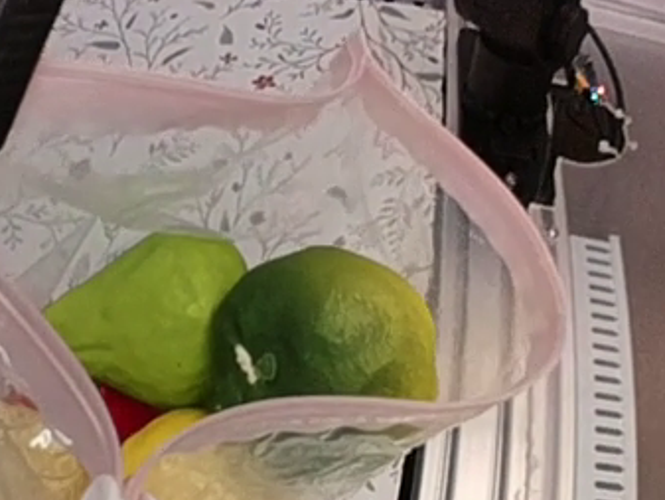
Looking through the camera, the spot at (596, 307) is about 0.41 metres away.
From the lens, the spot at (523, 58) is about 0.44 metres away.
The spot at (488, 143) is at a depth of 0.48 metres.
